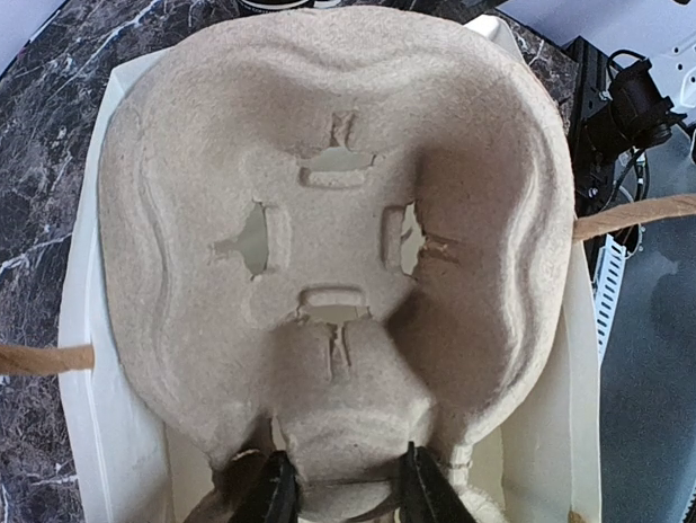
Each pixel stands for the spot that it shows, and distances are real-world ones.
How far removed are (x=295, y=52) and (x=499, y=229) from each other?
5.8 centimetres

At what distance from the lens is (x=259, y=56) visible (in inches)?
2.65

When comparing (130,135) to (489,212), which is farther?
(489,212)

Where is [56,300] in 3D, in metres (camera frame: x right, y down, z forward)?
(-0.278, 0.037, 0.296)

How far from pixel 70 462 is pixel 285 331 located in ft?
1.102

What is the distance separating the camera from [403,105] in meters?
0.081

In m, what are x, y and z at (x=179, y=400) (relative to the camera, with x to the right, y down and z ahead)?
(-0.039, 0.032, 0.080)

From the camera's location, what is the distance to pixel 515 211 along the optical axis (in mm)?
80

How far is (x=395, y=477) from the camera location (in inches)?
3.36

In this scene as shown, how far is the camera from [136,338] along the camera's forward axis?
0.074m

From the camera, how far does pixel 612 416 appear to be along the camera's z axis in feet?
1.180

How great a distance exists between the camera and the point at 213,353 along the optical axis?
95 mm

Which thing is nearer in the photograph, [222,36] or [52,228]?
[222,36]

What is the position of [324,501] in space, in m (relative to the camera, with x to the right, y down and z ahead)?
(-0.006, 0.060, 0.084)

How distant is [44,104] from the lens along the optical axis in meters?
0.327

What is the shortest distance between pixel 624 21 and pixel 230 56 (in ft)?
2.179

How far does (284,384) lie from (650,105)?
433 millimetres

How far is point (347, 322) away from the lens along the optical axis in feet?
0.378

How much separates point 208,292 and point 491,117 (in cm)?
7.9

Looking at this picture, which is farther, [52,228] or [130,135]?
[52,228]

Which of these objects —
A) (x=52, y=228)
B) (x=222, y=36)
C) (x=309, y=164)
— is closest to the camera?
(x=222, y=36)

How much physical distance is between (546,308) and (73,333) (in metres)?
0.103

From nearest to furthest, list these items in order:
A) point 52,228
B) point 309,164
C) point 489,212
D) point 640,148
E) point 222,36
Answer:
point 222,36 < point 489,212 < point 309,164 < point 52,228 < point 640,148
